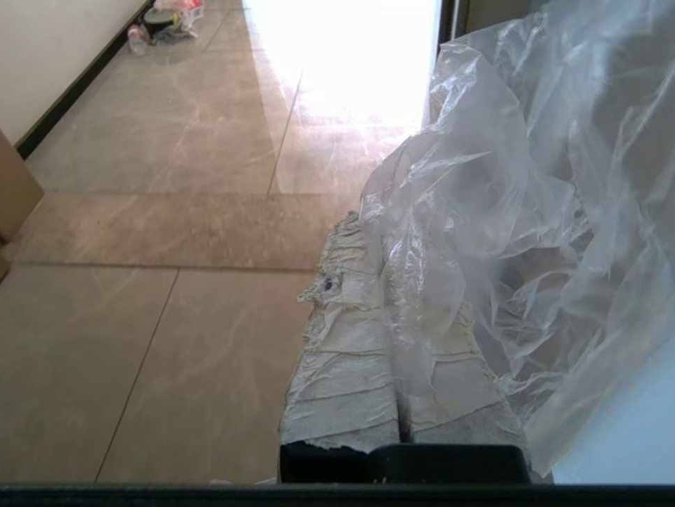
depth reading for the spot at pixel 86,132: 1398 mm
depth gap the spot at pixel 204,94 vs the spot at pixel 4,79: 247 mm
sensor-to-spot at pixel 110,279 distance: 994 mm
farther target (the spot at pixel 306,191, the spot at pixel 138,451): the spot at pixel 306,191
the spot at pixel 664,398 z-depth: 383 mm
